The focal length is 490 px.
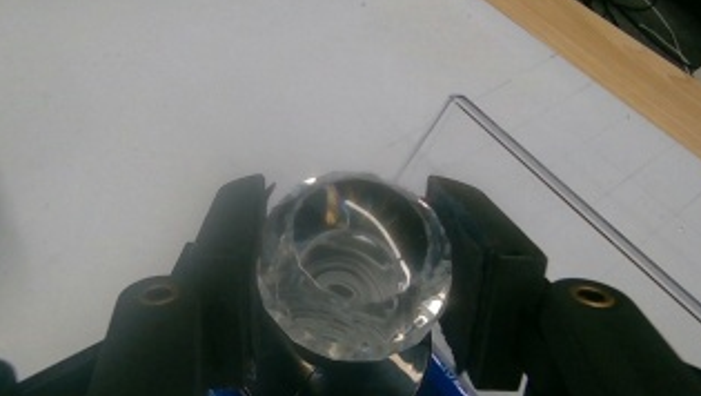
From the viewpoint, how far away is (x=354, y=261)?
8.8 centimetres

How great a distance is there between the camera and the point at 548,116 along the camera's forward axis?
0.308m

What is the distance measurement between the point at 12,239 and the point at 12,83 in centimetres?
10.6

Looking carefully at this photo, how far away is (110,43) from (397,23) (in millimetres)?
190

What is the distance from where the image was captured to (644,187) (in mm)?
287

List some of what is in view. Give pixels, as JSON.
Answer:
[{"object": "clear faceted knob", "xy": [352, 256]}]

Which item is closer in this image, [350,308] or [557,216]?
[350,308]

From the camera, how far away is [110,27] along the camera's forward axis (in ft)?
0.975

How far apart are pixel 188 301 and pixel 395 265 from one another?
0.037m

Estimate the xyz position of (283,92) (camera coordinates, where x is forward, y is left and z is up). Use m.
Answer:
(0.288, 0.040, 0.063)

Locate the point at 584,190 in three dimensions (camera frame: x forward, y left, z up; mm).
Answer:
(280, -129, 4)

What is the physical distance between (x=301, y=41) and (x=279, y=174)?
0.109m

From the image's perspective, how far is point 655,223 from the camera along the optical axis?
274mm

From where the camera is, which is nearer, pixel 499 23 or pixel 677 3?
pixel 499 23

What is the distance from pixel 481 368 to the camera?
83 millimetres

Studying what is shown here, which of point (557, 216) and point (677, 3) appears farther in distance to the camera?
point (677, 3)

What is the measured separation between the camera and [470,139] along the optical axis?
291mm

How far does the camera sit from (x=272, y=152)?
262 millimetres
